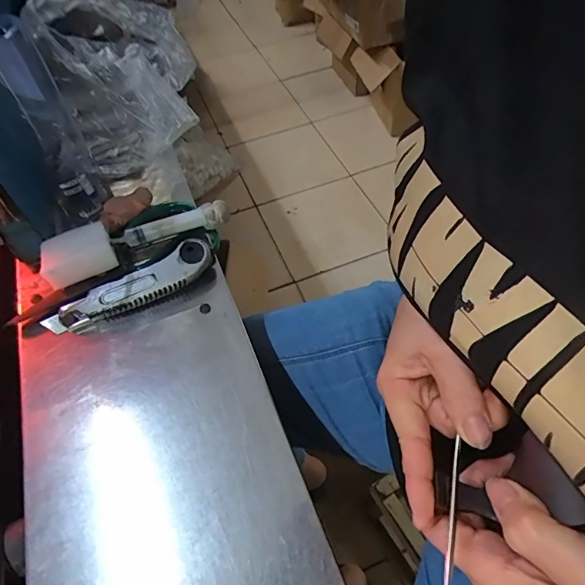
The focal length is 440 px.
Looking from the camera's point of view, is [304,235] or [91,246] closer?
[91,246]

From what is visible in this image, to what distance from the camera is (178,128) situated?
0.544 m

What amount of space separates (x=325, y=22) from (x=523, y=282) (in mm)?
2333

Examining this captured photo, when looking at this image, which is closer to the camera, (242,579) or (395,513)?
(242,579)

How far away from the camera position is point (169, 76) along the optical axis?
0.677m

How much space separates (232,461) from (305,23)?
9.101 ft

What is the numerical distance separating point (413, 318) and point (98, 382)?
0.270m

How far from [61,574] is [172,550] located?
0.248 feet

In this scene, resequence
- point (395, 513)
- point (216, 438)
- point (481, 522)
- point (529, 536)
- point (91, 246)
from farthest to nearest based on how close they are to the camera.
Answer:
point (395, 513) > point (91, 246) > point (216, 438) > point (481, 522) > point (529, 536)

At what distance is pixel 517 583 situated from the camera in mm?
211

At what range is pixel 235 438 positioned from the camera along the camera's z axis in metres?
0.342

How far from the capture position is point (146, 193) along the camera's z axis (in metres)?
0.484

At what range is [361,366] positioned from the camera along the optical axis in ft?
1.438

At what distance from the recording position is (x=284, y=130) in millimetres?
1993

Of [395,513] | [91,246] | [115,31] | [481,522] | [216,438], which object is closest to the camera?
[481,522]

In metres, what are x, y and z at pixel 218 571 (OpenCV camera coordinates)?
(-0.049, 0.185, 0.291)

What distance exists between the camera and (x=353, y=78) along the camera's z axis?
2.081 metres

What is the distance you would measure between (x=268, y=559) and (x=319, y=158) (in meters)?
1.743

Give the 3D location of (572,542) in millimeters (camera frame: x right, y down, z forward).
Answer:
(120, 107, 187)

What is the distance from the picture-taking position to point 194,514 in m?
0.311

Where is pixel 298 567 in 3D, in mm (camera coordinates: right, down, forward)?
(4, 183, 291)

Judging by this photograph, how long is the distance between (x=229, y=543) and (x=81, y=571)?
10.1 cm

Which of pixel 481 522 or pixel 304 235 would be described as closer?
pixel 481 522
